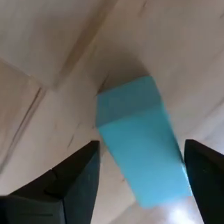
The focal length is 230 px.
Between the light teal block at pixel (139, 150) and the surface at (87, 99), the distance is 0.041 metres.
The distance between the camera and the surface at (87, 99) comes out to 0.123 metres.
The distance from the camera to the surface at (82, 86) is 0.119 metres.
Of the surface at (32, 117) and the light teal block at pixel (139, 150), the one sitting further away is the surface at (32, 117).
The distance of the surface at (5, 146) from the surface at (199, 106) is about 0.118 metres.
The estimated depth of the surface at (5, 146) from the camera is 0.140 metres.
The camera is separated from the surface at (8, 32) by 0.104 metres.
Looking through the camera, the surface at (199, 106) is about 0.127 metres away.
